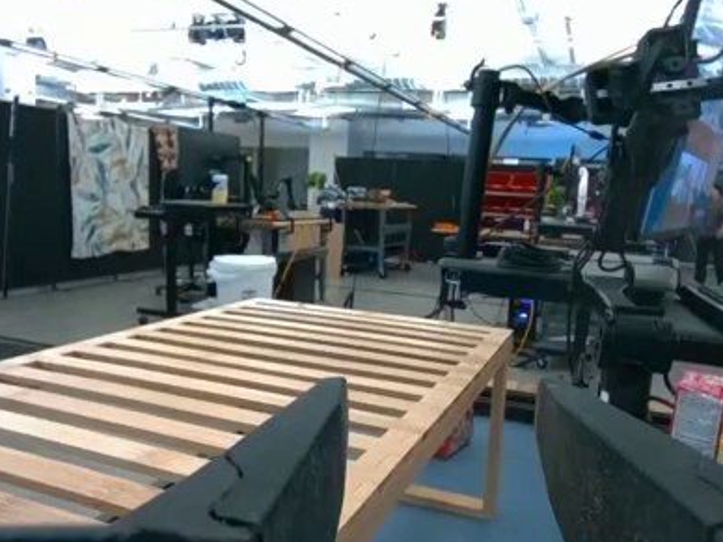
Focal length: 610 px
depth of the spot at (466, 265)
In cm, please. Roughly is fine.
123 cm

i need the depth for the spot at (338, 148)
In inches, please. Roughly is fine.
191 in

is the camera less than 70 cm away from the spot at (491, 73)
no

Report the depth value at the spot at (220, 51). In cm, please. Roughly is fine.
462 cm

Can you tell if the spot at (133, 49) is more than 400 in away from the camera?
no

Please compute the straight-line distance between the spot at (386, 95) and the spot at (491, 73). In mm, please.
3566 mm

